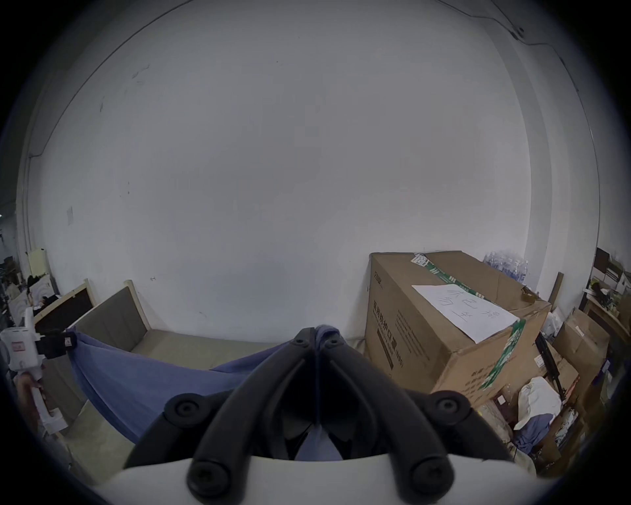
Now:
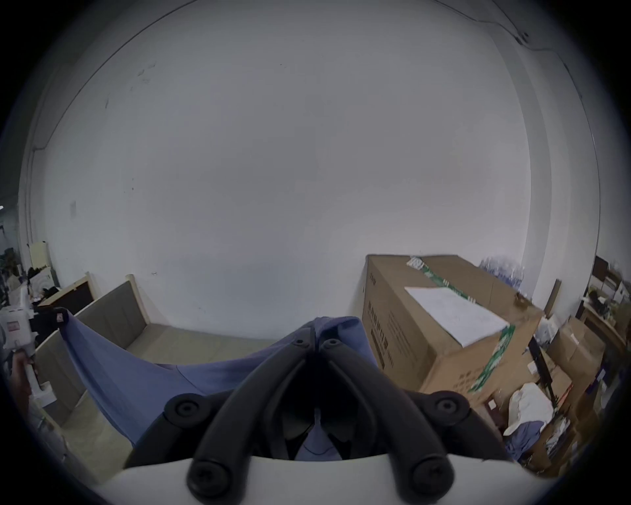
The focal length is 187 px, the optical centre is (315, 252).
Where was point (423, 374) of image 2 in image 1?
[437, 373]
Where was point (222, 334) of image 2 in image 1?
[224, 339]
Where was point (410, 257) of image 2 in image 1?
[415, 255]
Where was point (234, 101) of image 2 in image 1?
[231, 100]
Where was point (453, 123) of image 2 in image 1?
[452, 118]
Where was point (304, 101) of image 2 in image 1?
[302, 98]
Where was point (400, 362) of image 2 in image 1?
[410, 361]
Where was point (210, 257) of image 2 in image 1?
[210, 260]
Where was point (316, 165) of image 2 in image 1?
[317, 163]
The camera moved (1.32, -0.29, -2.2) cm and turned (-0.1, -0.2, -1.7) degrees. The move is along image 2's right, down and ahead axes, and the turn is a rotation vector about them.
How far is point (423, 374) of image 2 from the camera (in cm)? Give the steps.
Match in image 1: (437, 373)
Lens distortion: too large to triangulate
Estimated depth ≈ 31.9 cm
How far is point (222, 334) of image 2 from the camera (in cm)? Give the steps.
Match in image 1: (224, 339)
Lens distortion: too large to triangulate
Estimated depth ≈ 98.7 cm
